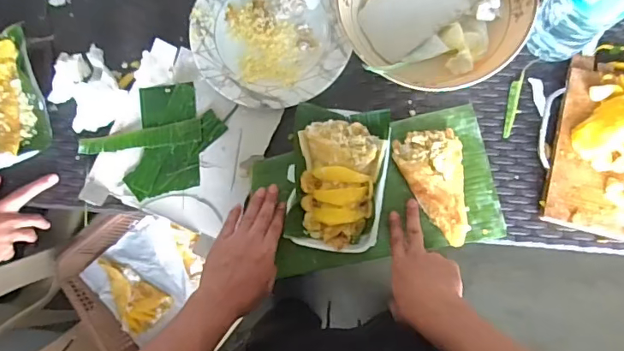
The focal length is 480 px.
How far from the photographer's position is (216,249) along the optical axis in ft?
1.824

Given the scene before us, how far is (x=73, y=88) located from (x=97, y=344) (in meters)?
0.506

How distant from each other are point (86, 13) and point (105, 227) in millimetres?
417

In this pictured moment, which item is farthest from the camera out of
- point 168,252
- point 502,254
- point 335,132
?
point 502,254

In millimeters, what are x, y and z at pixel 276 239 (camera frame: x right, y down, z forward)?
(-44, 77, 577)

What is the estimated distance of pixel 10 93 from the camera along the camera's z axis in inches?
24.78

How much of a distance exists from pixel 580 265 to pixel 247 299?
1.101m

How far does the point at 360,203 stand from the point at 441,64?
8.22 inches

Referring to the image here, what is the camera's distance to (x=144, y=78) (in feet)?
2.101

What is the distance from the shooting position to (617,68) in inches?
24.34

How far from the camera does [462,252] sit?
1333 millimetres

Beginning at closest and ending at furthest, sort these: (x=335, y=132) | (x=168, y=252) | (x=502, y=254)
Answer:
(x=335, y=132)
(x=168, y=252)
(x=502, y=254)

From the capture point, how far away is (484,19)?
2.001ft

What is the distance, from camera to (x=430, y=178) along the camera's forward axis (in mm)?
606

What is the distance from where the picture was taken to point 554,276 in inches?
51.76

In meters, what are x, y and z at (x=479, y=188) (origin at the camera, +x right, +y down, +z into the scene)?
(0.215, 0.017, 0.617)

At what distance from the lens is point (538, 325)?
1335 millimetres

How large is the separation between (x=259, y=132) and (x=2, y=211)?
1.169 ft

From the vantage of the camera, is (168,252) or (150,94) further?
(168,252)

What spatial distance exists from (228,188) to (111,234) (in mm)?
411

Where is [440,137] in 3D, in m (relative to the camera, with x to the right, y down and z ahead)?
(0.165, -0.049, 0.617)

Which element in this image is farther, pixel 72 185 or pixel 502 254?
pixel 502 254

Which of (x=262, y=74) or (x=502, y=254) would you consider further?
(x=502, y=254)
